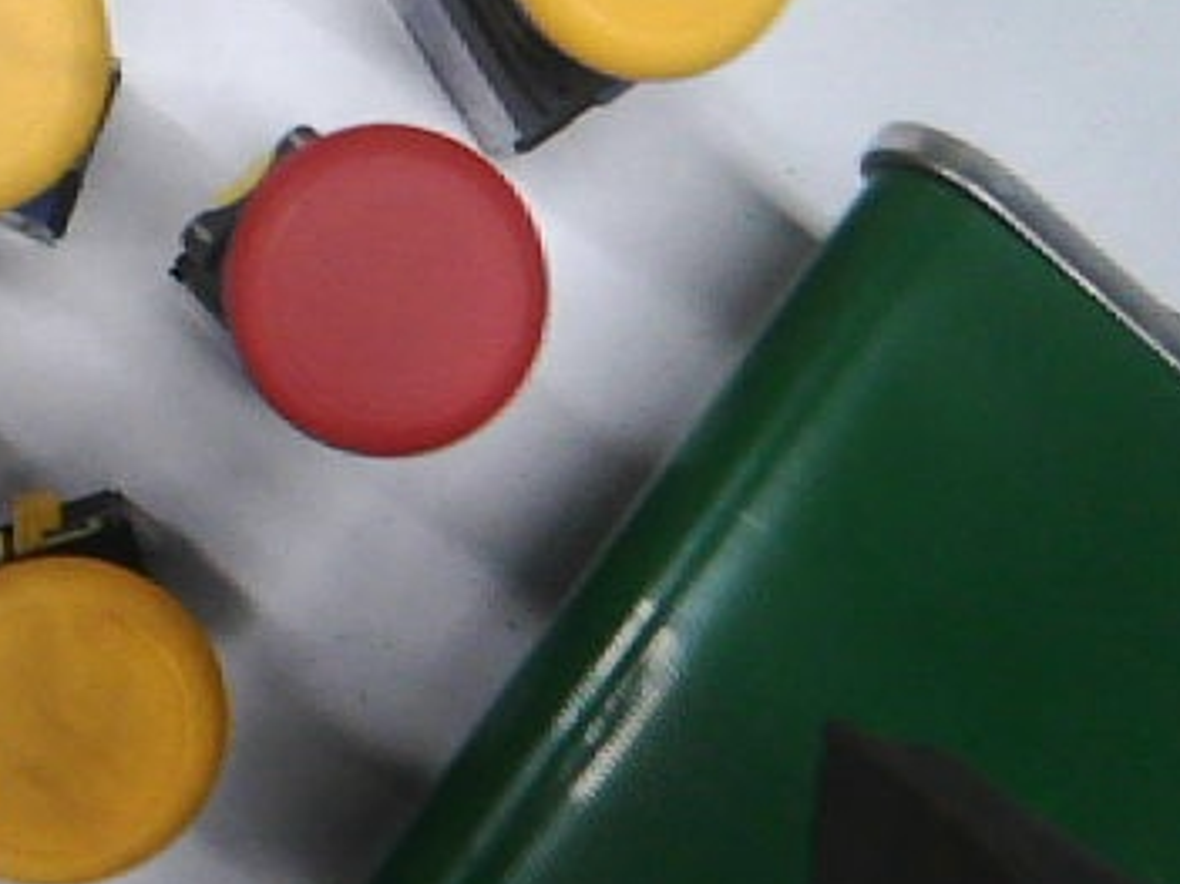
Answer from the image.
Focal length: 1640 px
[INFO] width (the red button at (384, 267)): 3.8 centimetres
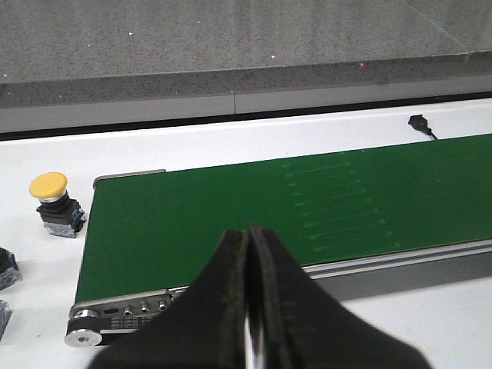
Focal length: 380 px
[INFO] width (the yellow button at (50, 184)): 3.7 centimetres
